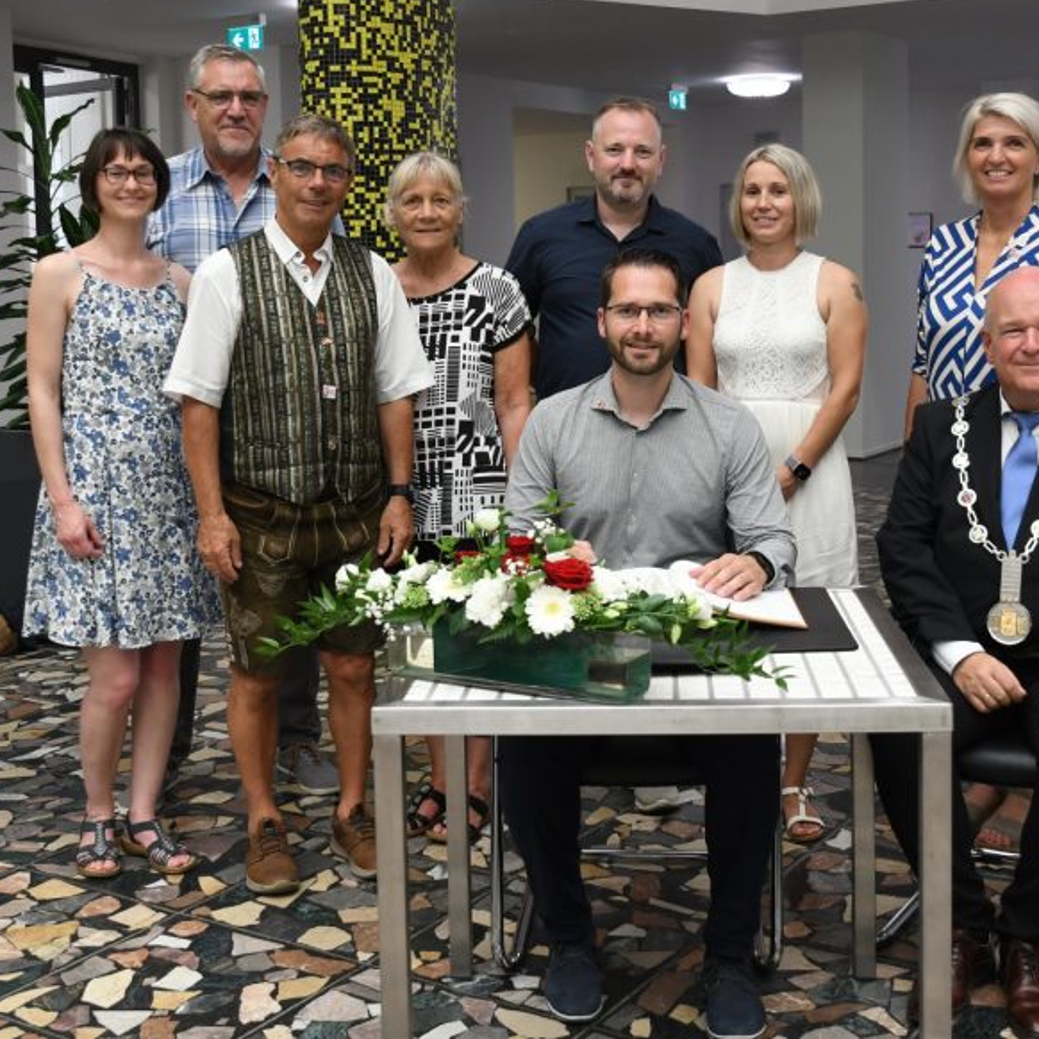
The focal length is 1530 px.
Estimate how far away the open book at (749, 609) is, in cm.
273.6
